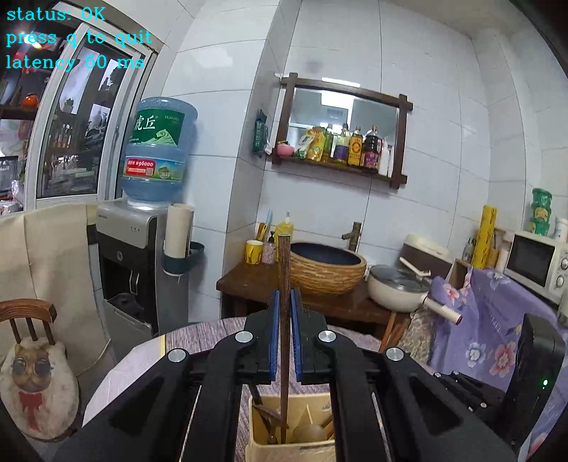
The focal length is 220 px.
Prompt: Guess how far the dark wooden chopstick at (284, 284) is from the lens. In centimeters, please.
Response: 11.7 centimetres.

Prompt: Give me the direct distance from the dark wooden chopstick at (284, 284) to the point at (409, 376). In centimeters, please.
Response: 7.9 centimetres.

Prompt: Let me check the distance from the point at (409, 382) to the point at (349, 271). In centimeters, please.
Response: 74.8 centimetres.

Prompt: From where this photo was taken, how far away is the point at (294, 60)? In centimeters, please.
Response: 99.7 centimetres.

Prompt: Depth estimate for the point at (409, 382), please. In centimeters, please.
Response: 5.1 centimetres.

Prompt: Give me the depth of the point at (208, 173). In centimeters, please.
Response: 79.4 centimetres.

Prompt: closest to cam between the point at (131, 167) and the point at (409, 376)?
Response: The point at (409, 376).

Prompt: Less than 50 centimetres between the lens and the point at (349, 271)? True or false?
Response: False.

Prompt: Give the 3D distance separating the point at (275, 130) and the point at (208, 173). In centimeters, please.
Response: 50.8 centimetres.

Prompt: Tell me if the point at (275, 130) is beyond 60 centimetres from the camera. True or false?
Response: True.

